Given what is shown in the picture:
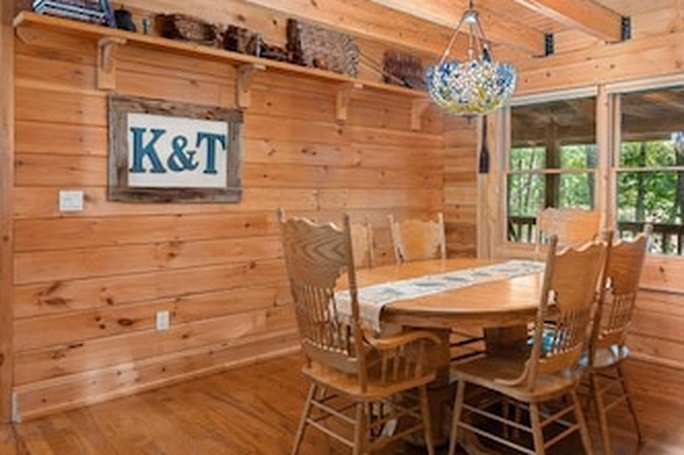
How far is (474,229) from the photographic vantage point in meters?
5.16

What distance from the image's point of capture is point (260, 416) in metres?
3.13

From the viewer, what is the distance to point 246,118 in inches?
155

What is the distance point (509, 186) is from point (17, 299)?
373 cm

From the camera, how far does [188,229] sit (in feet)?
12.2

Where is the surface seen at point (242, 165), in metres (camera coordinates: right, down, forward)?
(-0.68, -0.44, 3.94)

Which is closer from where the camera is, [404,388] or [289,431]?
[404,388]

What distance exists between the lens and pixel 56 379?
3236 millimetres

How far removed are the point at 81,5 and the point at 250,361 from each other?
246cm

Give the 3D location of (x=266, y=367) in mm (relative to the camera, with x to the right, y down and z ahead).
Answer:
(-499, 934, 3984)

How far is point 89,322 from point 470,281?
2.13 metres

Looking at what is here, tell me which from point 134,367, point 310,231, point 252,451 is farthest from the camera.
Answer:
point 134,367

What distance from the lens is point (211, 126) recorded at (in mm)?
3744

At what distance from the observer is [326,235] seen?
2.20 metres

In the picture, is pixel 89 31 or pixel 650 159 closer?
pixel 89 31

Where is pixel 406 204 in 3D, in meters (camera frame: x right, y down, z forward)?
(0.59, -0.22, 5.10)

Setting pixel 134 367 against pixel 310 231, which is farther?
pixel 134 367

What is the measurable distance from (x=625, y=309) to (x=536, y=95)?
2522 millimetres

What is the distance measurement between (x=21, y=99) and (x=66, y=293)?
107 cm

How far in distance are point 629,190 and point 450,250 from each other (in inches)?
67.7

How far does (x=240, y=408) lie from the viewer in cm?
326

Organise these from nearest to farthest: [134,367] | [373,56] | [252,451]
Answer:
1. [252,451]
2. [134,367]
3. [373,56]

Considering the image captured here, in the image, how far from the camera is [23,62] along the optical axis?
3.03m
